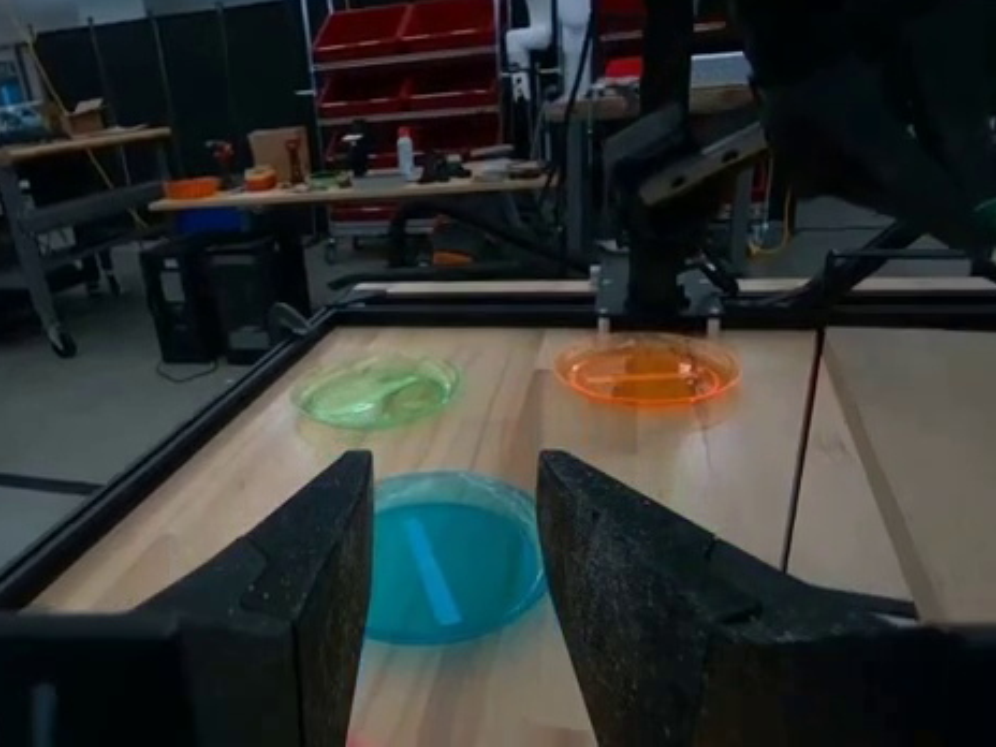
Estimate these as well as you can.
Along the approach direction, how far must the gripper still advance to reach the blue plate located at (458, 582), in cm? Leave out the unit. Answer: 23.0
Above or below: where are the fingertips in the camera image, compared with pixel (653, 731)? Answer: above
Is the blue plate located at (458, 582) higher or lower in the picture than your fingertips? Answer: lower
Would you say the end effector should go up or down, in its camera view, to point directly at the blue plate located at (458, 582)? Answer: down
